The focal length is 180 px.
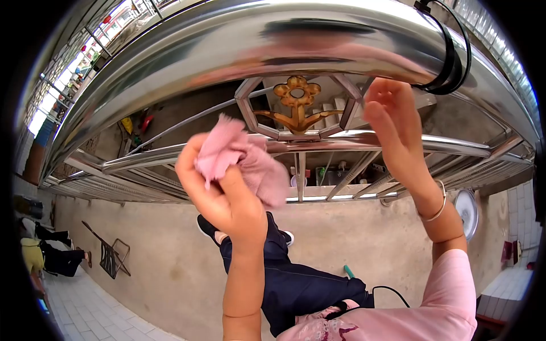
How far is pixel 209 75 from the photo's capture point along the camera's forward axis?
0.300 feet

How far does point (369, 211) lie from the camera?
903 mm

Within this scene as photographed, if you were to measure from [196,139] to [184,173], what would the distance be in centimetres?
3.0

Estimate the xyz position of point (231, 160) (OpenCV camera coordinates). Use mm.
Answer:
(-38, -16, 131)

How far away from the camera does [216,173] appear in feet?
0.43

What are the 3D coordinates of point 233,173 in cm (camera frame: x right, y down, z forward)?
(-3.8, -0.6, 14.0)

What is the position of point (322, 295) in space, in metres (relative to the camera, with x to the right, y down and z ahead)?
(0.105, 0.284, 0.359)

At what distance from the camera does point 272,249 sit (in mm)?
460

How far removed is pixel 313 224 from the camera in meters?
0.94

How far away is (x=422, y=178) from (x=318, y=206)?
31.50 inches

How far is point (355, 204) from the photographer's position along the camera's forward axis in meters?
0.92

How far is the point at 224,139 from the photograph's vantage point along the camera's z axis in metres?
0.12

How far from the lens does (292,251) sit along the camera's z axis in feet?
2.91

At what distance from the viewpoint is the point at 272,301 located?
1.036ft
